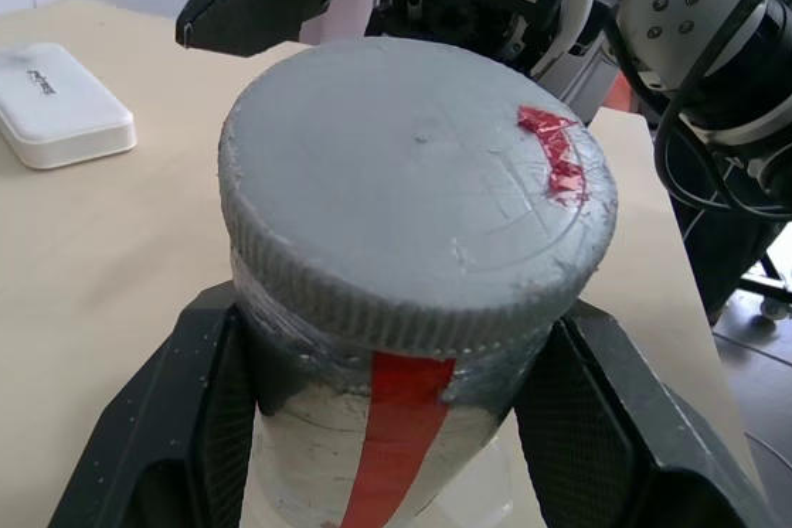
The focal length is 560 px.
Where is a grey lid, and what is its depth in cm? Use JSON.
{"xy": [391, 207], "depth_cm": 6.2}
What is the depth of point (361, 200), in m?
0.062
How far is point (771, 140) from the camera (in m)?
0.248
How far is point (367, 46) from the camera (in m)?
0.080
